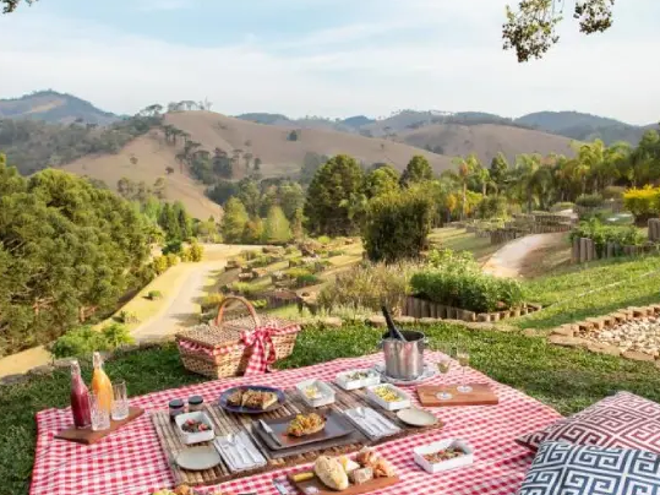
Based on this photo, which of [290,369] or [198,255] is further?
[198,255]

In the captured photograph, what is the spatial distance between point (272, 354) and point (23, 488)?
2.14 m

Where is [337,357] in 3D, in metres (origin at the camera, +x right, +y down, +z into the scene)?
(0.06, 0.96, 5.50)

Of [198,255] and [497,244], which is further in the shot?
[198,255]

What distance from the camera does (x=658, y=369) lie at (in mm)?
5358

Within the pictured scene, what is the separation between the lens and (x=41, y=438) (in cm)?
369

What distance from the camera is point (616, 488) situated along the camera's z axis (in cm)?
243

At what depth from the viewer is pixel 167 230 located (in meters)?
56.1

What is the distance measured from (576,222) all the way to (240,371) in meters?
22.8

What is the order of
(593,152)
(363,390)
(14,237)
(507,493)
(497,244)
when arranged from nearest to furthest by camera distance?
(507,493) < (363,390) < (14,237) < (497,244) < (593,152)

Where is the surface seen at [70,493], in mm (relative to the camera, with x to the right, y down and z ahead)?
(-1258, 1187, 3007)

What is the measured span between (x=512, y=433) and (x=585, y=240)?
13332 millimetres

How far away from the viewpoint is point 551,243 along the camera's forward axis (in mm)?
20364

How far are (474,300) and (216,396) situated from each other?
610cm

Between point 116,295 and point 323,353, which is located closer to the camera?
point 323,353

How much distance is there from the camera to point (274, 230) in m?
56.6

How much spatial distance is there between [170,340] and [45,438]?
2.60 metres

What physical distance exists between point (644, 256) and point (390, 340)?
11694 millimetres

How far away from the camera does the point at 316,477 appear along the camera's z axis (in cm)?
302

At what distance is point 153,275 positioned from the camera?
122 feet

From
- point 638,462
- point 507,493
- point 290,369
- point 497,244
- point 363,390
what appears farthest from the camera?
point 497,244

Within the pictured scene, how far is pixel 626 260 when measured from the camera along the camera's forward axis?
546 inches

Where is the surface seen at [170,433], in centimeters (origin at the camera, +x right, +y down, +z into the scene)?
(-91, 106, 356)
